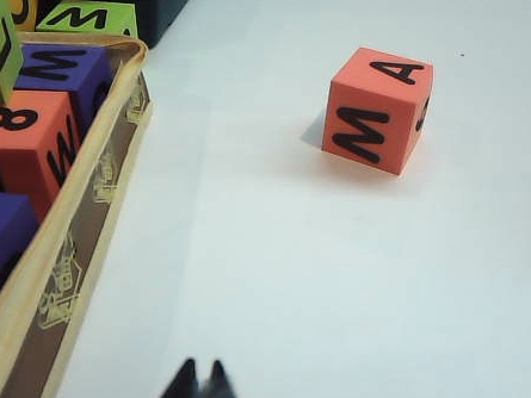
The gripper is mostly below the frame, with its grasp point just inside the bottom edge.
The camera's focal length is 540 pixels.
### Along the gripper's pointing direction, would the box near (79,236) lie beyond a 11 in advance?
nope

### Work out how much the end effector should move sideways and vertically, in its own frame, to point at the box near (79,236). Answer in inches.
left by 2.8 in; down by 2.6 in

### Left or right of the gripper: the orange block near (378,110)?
right

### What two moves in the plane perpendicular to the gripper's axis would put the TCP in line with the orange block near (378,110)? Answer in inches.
right by 3.0 in; down by 1.6 in

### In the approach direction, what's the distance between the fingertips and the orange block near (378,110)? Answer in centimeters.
21.8 cm

